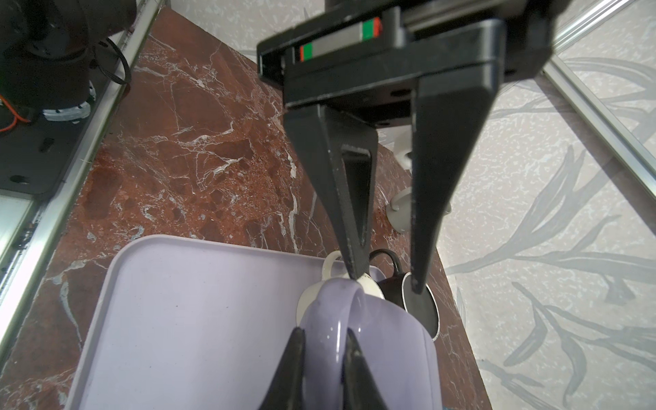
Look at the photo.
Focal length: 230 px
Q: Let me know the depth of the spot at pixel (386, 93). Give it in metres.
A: That's 0.079 metres.
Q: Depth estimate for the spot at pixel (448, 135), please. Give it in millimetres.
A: Depth: 68 millimetres.
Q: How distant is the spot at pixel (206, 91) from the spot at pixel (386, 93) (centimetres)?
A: Somewhere around 35.8 centimetres.
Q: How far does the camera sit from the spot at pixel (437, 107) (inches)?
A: That's 2.6 inches.
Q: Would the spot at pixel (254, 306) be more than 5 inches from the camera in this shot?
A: yes
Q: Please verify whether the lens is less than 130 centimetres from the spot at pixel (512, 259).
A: yes
